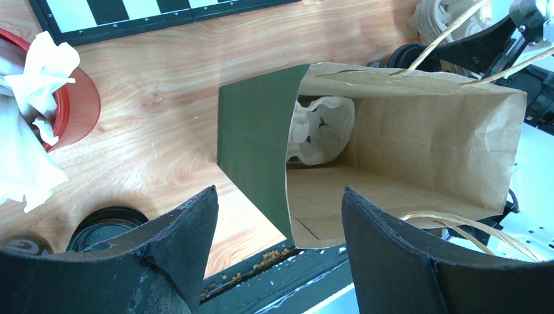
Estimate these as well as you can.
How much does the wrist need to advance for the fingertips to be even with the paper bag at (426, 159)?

The forward offset of the paper bag from the gripper's fingertips along the tool axis is 120 mm.

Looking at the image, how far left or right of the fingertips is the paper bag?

Measured left/right from the fingertips, the paper bag sits 164 mm right.

